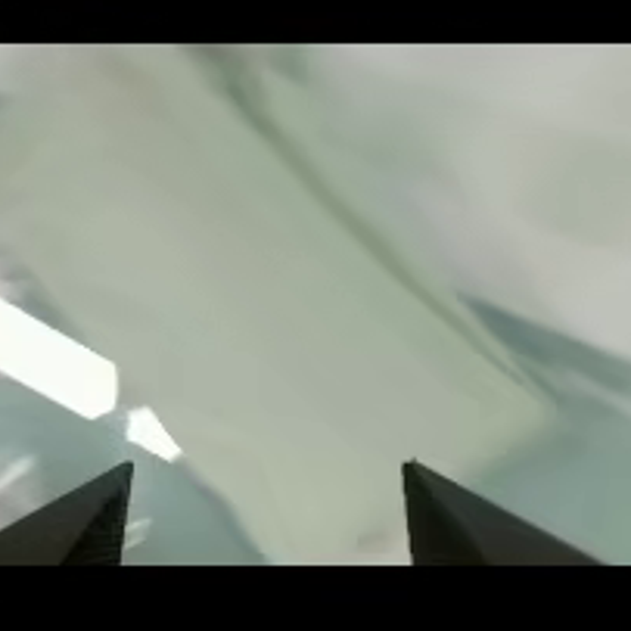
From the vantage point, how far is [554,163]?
11.65 inches

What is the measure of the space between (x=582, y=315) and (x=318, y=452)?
0.503 ft

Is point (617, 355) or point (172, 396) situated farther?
point (172, 396)

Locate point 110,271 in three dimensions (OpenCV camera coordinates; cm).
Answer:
(-12.1, -2.6, 41.4)

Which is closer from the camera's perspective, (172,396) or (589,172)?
(589,172)

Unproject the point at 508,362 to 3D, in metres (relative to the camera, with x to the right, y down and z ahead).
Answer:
(0.086, 0.021, 0.327)

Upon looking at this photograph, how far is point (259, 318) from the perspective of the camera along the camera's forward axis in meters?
0.38

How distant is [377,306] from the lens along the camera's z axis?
347mm

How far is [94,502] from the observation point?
0.16 m

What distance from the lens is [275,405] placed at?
389 millimetres

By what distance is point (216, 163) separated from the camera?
0.36m

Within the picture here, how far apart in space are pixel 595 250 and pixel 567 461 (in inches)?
3.83

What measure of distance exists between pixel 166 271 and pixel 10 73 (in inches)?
5.69

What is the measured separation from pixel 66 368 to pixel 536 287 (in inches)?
11.62

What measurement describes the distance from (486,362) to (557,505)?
0.07m

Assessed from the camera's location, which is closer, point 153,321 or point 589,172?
point 589,172

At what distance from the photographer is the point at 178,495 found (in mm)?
443

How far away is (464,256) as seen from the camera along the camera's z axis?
0.32 metres

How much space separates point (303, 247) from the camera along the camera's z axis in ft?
1.17

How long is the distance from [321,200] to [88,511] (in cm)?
22.2

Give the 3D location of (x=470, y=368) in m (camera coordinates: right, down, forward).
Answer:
(0.072, 0.025, 0.335)
